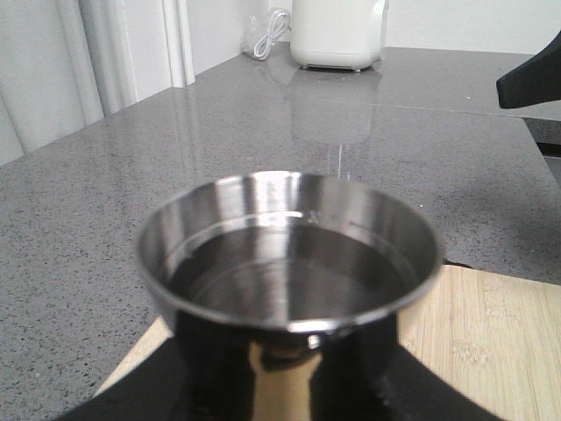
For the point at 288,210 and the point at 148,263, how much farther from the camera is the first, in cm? approximately 4.2cm
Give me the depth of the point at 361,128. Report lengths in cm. approximately 65.5cm
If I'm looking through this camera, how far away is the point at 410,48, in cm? approximately 125.8cm
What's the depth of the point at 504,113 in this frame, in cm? approximately 72.5cm
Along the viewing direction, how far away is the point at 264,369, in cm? approximately 6.5cm
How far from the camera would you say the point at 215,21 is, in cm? approximately 99.9cm
